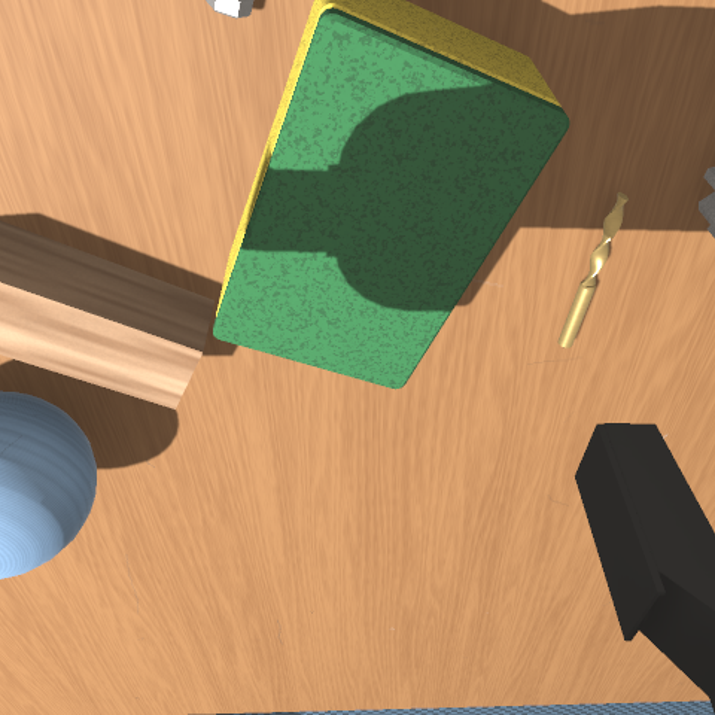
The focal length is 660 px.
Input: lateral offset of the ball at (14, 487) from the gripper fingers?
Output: 9 cm to the left
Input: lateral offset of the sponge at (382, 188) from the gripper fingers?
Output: 2 cm to the right
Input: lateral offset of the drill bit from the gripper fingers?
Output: 9 cm to the right
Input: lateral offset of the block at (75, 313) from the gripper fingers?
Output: 7 cm to the left
